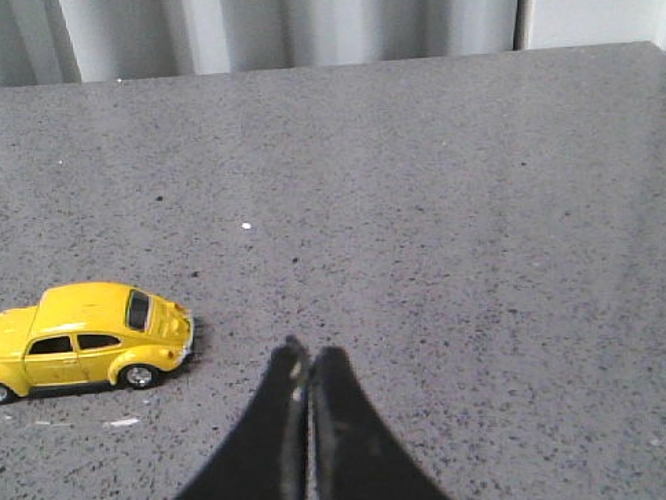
Which one's further back, the spot at pixel [540, 325] or the spot at pixel [108, 223]?
Answer: the spot at pixel [108, 223]
what depth is the spot at pixel [428, 364] at
Answer: 33.4 centimetres
What is the true 3D distance from the spot at pixel [519, 350] to the spot at pixel [540, 325]?
Answer: 2.1 centimetres
What depth would a depth sensor at the camera report for the spot at pixel [519, 350]?
Answer: 33.8 centimetres
From the camera's point of view, which is nearer: the spot at pixel [599, 459] or the spot at pixel [289, 276]?
Answer: the spot at pixel [599, 459]
I'd like the distance from the camera to the spot at pixel [355, 192].
Answer: 45.6 centimetres
how far the spot at pixel [289, 276] from the spot at pixel [355, 192]
Answer: 9.4 centimetres
